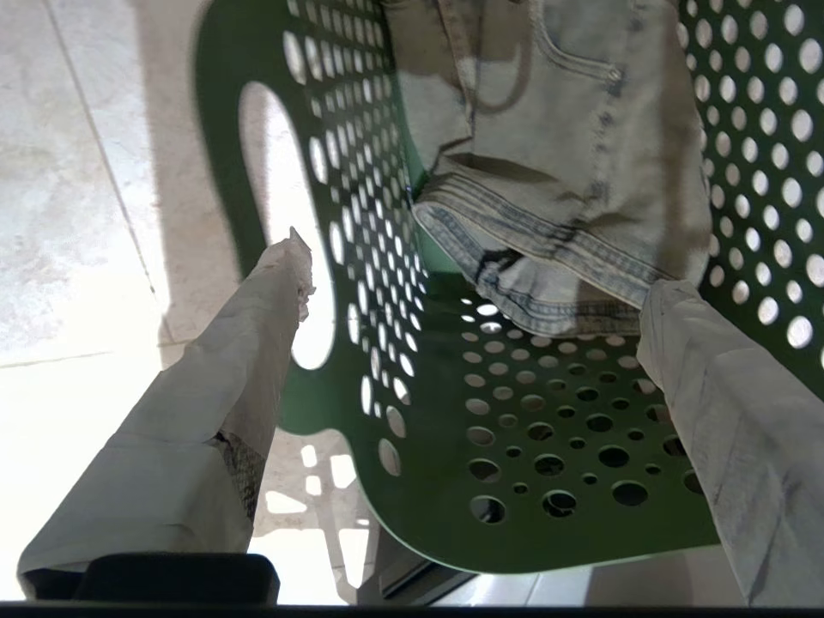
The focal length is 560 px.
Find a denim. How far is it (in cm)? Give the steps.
Pixel: (563, 204)
Edges: (429, 176), (699, 144)
Size in the image = sqrt((699 - 429)^2 + (176 - 144)^2) = 272 px
Physical size: about 20.3 cm
Distance from the camera = focal length * physical size / size in the image = 560 * 20.3 / 272 = 41.8 cm
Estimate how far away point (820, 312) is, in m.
0.315
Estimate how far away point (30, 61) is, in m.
0.474
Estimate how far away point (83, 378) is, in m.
0.604
